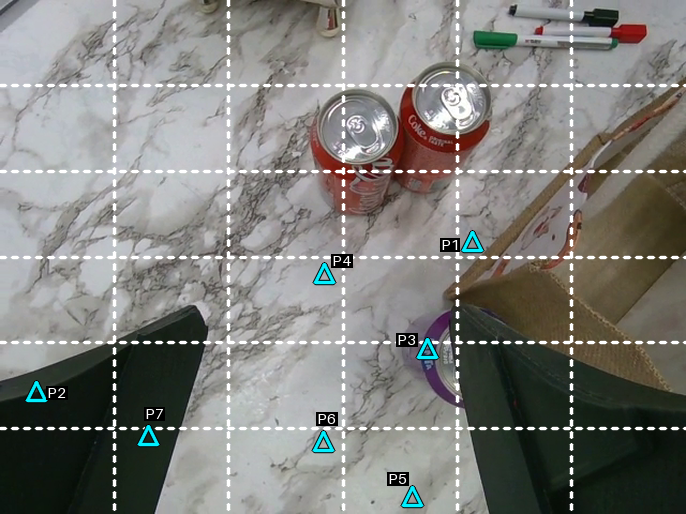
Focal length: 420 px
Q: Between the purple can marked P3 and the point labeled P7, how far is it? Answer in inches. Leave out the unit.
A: 7.5
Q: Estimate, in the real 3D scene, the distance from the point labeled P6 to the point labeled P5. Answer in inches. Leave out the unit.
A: 3.4
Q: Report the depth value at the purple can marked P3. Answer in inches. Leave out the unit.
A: 10.5
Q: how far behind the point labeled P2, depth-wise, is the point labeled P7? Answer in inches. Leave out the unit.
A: 1.3
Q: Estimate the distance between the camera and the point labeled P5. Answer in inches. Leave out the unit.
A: 13.8
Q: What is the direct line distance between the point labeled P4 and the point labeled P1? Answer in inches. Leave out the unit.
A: 5.4
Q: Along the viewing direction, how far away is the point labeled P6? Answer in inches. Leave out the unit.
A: 14.0
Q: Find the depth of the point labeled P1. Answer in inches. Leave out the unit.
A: 15.1
